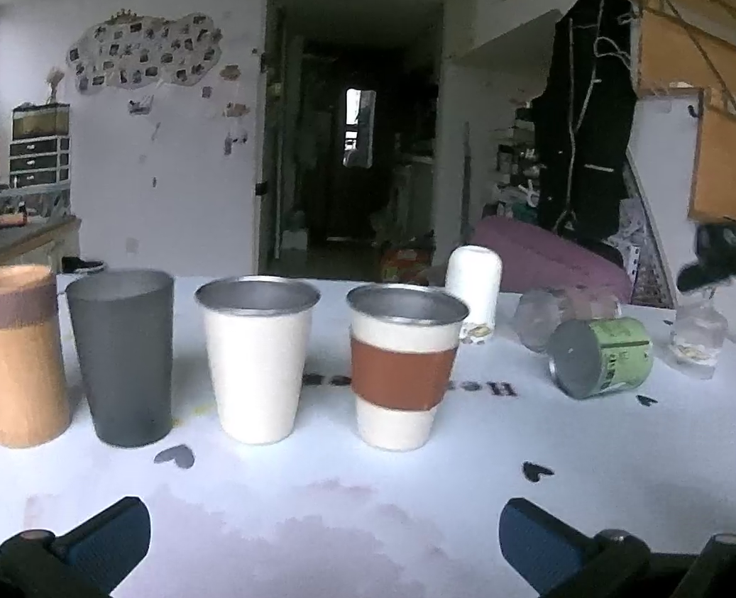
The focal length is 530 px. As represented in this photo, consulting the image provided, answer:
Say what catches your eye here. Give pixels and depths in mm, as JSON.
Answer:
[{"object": "white cup", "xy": [258, 359], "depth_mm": 334}, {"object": "wooden cup", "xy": [14, 355], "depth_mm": 296}, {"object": "banded cup", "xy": [406, 364], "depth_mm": 339}, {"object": "grey cup", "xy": [123, 357], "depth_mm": 314}, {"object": "green cup", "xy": [600, 355], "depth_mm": 448}]

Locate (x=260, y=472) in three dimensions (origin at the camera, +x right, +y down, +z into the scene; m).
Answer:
(-0.070, 0.112, 0.329)

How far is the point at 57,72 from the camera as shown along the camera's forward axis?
2560mm

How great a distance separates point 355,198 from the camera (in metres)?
4.671

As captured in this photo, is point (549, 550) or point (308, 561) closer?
point (549, 550)

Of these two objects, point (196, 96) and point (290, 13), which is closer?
point (196, 96)

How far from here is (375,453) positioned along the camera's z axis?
1.193ft

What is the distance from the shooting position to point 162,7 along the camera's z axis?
254.0cm

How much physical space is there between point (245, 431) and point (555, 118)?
1.322m

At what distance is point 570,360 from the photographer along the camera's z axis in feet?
1.586

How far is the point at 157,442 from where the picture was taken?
34.6 cm

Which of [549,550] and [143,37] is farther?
[143,37]

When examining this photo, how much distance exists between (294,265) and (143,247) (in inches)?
48.06

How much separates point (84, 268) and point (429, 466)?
2871 mm

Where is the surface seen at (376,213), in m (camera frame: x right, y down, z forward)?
(0.080, -0.753, 4.655)

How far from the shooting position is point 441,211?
9.971 feet

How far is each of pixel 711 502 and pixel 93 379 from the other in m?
0.461

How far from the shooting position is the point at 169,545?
251 mm
